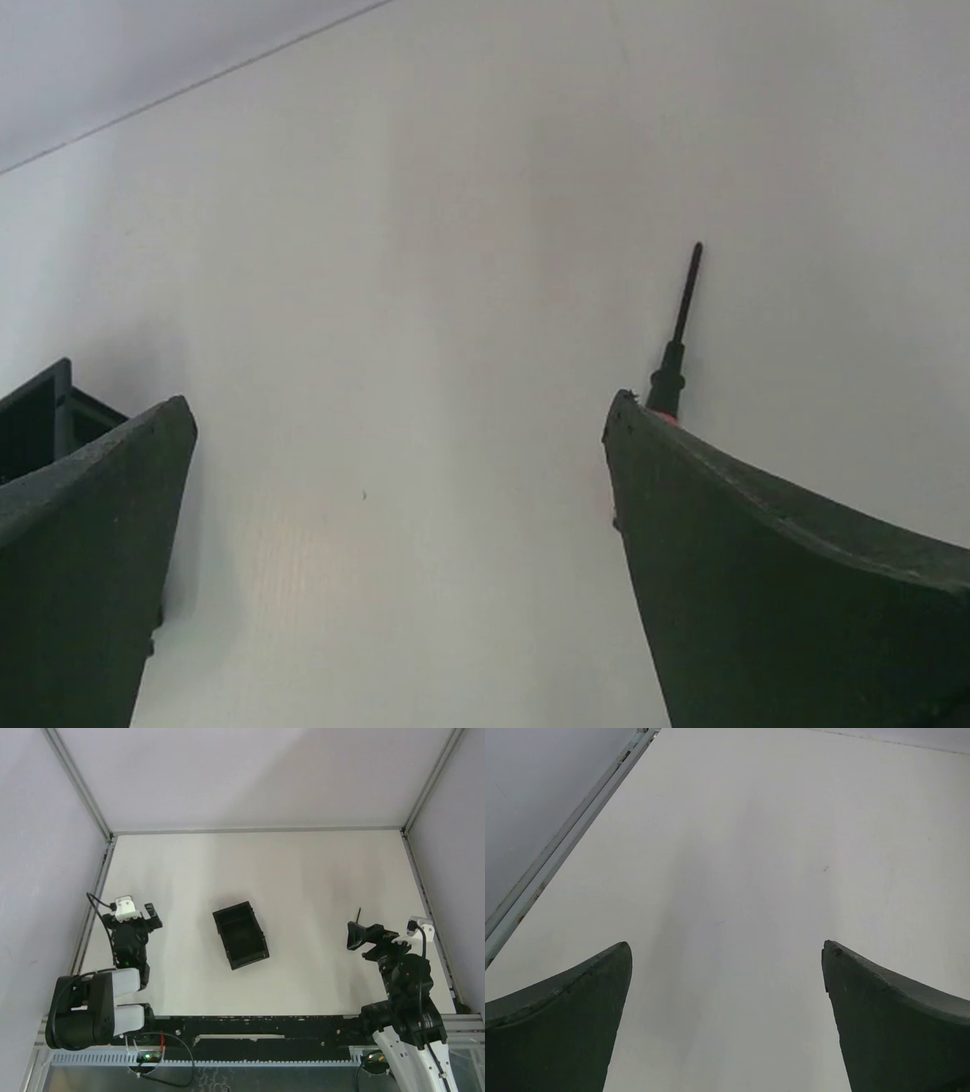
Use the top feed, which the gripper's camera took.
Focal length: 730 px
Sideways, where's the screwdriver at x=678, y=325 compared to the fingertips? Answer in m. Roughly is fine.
right by 0.13 m

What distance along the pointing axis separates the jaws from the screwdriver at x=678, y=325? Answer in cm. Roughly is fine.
approximately 14 cm

